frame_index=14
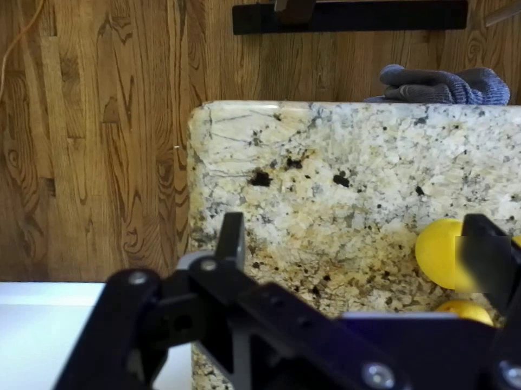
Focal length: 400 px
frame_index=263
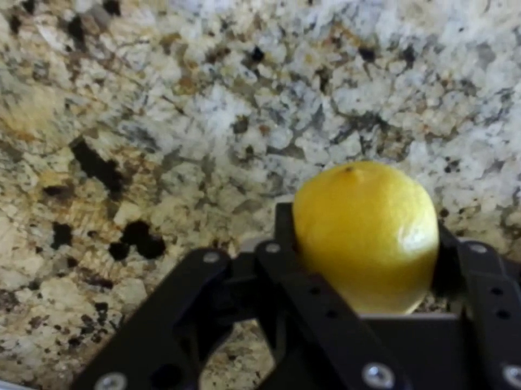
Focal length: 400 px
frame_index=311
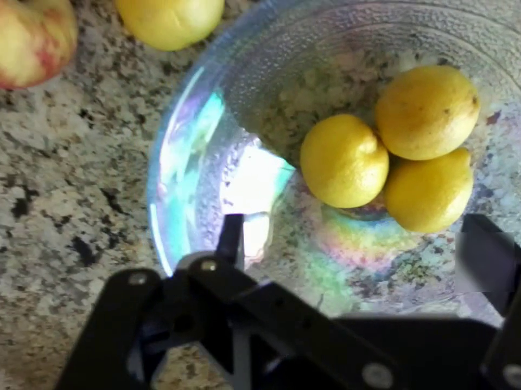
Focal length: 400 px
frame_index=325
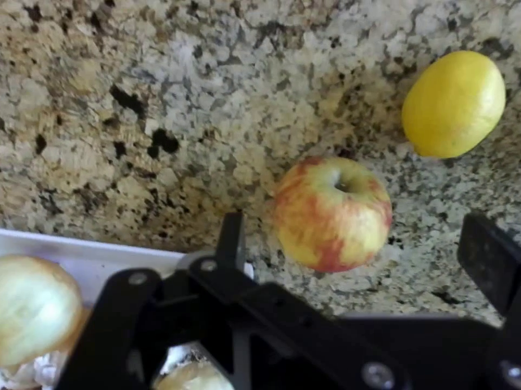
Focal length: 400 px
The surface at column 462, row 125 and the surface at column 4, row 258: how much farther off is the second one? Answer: Approx. 0.1m
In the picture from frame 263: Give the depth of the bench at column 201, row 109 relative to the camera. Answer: Approx. 0.2m
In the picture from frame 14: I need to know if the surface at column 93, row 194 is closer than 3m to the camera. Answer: Yes
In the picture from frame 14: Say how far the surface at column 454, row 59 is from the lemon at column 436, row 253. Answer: Approx. 1.1m
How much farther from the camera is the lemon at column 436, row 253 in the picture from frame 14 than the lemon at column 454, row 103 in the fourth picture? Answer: 0.1m
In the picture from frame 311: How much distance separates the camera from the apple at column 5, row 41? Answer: Approx. 0.2m
